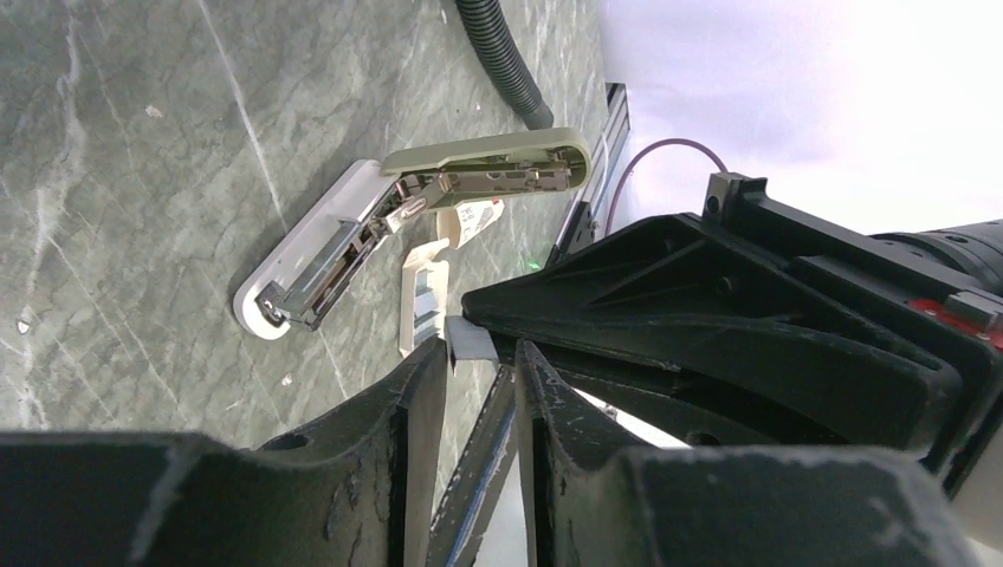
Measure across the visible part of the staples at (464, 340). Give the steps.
Physical size ~ 1.5 cm
Endpoints: (446, 338), (493, 344)
Apparent size = sqrt((493 - 446)**2 + (344 - 338)**2) = 47 px
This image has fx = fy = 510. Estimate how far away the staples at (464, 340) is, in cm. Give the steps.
Depth = focal length * physical size / apparent size = 510 * 1.5 / 47 = 16.3 cm
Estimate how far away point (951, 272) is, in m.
0.121
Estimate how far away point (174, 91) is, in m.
0.178
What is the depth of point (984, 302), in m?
0.107
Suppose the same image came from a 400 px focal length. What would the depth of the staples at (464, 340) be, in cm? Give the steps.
Depth = focal length * physical size / apparent size = 400 * 1.5 / 47 = 12.8 cm
